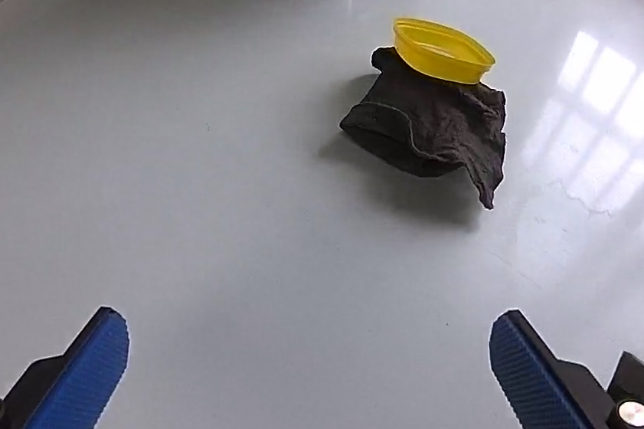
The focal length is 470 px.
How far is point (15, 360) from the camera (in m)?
0.215
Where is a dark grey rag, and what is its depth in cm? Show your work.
Position in the image: (431, 128)
Endpoints: (367, 92), (503, 154)
Size in pixels = √((503 - 367)² + (154 - 92)²) = 149 px
Physical size ≈ 10.0 cm
Depth = focal length · physical size / size in pixels = 470 · 10.0 / 149 = 31.5 cm
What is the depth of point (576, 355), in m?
0.226
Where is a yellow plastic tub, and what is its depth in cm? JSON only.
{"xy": [431, 48], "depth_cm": 31.5}
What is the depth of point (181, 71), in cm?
35.7
